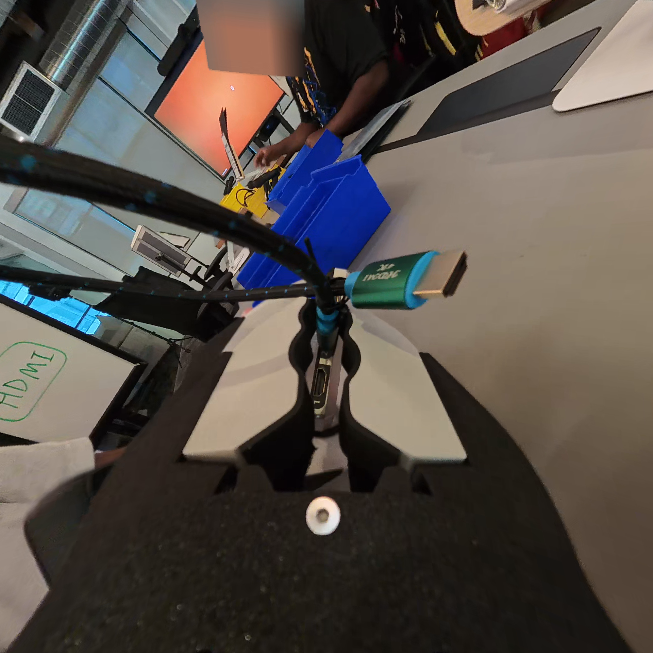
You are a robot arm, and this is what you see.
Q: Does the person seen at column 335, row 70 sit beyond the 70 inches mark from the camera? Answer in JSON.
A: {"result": false}
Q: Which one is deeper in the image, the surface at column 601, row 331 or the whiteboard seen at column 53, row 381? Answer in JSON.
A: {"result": "whiteboard seen at column 53, row 381"}
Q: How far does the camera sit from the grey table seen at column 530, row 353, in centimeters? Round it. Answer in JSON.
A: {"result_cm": 21}
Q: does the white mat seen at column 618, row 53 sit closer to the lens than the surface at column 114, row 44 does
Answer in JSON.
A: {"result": true}
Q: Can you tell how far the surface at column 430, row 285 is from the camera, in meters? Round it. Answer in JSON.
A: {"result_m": 0.07}
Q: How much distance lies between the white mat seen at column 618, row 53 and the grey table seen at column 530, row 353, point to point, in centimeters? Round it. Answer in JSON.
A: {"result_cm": 35}
